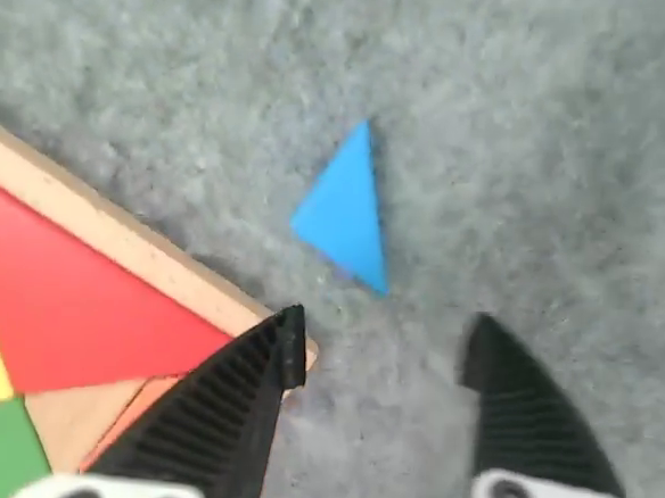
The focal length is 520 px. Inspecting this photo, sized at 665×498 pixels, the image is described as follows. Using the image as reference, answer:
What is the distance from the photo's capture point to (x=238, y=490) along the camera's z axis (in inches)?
3.35

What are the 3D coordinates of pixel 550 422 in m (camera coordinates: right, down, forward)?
(0.038, 0.030, 0.091)

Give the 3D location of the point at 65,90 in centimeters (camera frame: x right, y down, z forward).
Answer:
(-7.1, -4.2, 13.7)

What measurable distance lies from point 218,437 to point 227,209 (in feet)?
0.25

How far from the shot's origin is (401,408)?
0.18m

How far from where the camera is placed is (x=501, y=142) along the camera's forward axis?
0.510 feet

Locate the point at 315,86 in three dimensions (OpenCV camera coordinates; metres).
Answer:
(-0.005, -0.046, 0.145)

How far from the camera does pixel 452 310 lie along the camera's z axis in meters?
0.17

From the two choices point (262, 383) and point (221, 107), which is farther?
point (221, 107)

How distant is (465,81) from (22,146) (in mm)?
123

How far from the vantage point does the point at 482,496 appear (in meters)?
0.07

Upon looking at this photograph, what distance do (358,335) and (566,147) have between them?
0.09m

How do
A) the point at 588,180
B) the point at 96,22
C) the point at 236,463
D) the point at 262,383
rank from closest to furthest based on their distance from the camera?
the point at 236,463 → the point at 262,383 → the point at 96,22 → the point at 588,180

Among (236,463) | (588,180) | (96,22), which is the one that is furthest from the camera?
(588,180)

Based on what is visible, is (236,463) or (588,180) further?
(588,180)

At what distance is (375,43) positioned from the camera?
5.62 inches

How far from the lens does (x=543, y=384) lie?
0.10 meters

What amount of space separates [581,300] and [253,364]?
0.12 metres

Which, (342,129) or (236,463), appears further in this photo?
(342,129)

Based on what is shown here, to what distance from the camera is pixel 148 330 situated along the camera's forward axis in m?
0.15

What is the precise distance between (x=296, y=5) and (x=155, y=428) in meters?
0.11

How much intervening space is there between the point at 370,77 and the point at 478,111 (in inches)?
1.33

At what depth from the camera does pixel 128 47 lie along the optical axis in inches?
5.36
